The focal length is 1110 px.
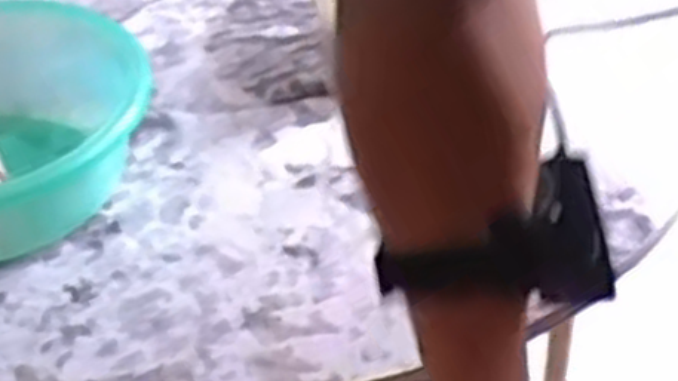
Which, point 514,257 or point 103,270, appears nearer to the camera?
point 514,257

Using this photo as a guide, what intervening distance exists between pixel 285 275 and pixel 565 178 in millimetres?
204

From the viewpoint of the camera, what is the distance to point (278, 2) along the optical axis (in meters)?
0.87

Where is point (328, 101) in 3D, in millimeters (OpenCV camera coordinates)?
(-7, -61, 766)

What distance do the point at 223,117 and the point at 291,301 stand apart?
185mm

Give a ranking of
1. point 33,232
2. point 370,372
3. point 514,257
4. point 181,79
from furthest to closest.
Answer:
point 181,79
point 33,232
point 370,372
point 514,257

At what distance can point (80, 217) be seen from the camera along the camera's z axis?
0.67 m

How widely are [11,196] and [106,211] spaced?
0.316 feet

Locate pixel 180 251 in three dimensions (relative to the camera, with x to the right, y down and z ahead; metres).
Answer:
(-0.094, 0.036, 0.655)

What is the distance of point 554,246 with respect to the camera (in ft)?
1.57

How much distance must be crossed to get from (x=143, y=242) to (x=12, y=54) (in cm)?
20.0

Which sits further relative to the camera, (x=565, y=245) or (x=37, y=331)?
(x=37, y=331)

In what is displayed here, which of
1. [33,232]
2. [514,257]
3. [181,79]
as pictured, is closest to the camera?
[514,257]

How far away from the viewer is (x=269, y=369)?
1.917ft

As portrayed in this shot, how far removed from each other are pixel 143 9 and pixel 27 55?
0.397ft

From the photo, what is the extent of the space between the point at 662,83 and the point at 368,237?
0.27 metres

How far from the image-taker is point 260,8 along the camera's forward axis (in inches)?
34.06

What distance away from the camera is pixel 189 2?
87.8cm

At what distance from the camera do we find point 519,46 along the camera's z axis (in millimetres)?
433

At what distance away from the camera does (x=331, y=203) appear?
684 mm

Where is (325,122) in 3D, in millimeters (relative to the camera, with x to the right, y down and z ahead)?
(-9, -46, 745)

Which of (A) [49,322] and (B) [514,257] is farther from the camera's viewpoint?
(A) [49,322]

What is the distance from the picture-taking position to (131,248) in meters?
0.66
